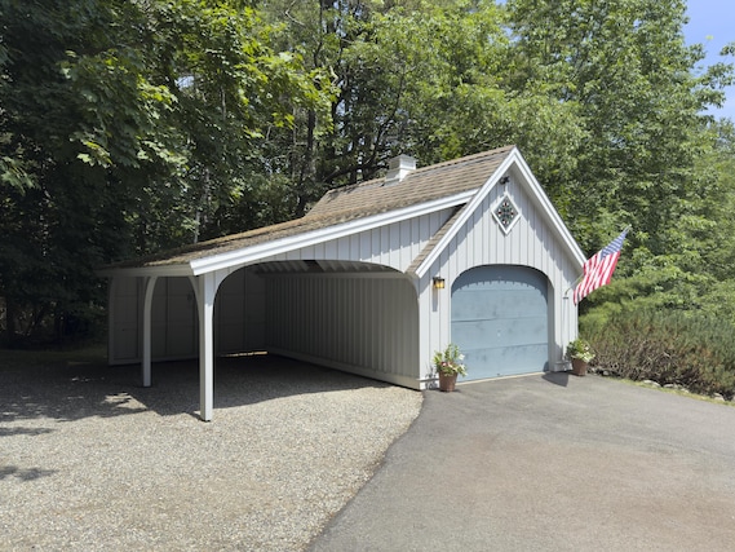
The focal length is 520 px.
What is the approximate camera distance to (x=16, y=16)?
880 cm

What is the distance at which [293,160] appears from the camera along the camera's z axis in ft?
62.3

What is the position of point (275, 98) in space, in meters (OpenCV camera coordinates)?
(-1.99, -3.85, 11.39)

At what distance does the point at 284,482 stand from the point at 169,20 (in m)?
8.95

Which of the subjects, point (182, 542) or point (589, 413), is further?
point (589, 413)

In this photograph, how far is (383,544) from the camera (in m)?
3.85

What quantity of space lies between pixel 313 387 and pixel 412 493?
201 inches

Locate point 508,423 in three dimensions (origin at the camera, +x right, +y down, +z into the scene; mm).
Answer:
(1980, 2071, 7346)

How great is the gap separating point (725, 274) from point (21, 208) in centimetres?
2862

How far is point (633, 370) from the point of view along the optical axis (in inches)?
433

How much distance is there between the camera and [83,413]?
26.1 feet

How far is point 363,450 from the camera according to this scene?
608 centimetres

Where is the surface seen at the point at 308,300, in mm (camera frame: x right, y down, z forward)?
(-1401, 579, 12356)

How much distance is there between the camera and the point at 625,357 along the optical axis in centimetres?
1116

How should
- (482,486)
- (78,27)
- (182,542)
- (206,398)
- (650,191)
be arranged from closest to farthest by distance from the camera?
(182,542) < (482,486) < (206,398) < (78,27) < (650,191)

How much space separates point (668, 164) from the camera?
18.7m

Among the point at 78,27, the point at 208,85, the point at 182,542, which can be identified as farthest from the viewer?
the point at 208,85

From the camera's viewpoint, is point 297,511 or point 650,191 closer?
point 297,511

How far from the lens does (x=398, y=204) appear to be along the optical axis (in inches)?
360

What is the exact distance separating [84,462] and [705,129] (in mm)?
28224

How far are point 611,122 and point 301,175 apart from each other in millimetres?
11234

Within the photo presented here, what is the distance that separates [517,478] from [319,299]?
24.0 feet

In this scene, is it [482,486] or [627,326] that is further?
[627,326]
